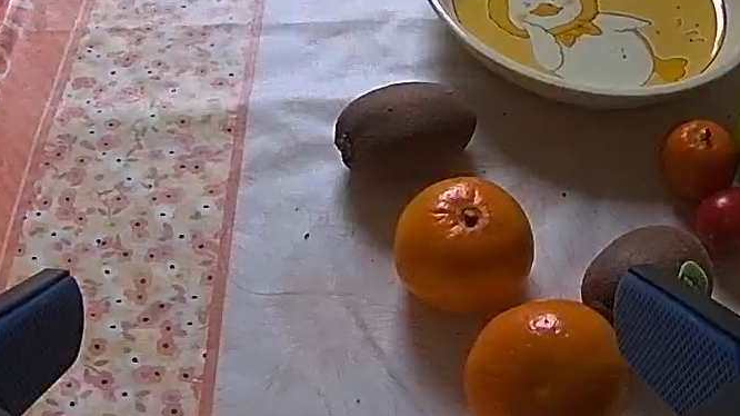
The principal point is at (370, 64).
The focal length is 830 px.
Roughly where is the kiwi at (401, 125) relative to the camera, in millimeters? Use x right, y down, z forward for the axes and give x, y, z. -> [24, 17, 373]
